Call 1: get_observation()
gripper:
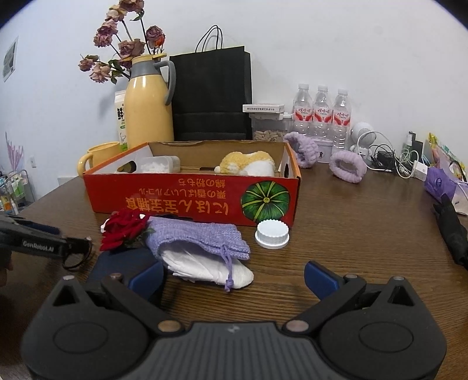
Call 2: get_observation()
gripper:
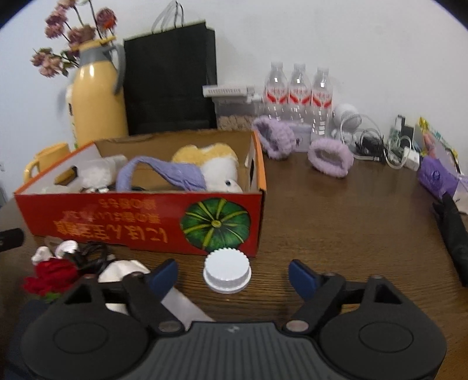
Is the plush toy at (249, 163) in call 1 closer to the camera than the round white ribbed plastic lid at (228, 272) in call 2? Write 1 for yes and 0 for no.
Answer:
0
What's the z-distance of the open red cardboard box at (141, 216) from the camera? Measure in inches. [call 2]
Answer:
7 in
